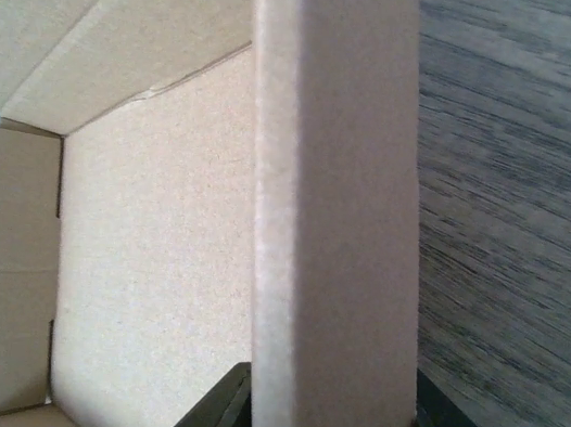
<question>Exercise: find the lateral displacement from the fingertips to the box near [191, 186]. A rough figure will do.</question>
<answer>0.05m left</answer>
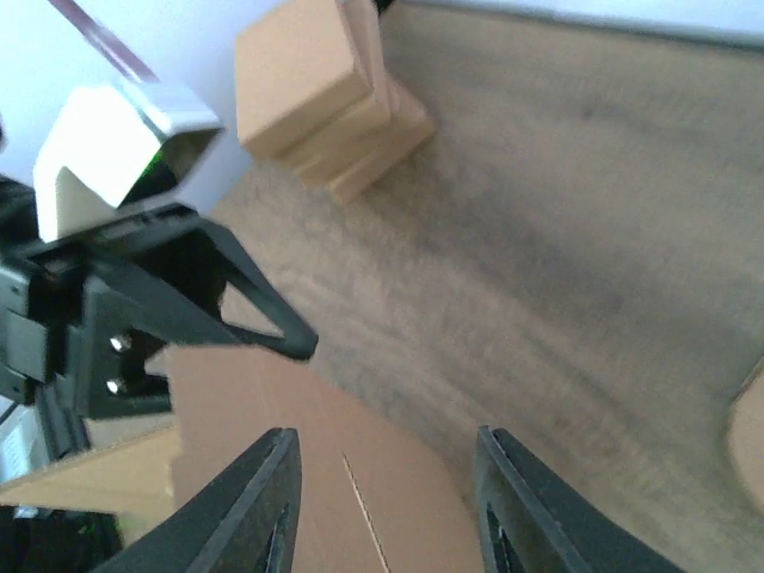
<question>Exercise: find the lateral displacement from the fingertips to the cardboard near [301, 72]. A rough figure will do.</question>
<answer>0.08m left</answer>
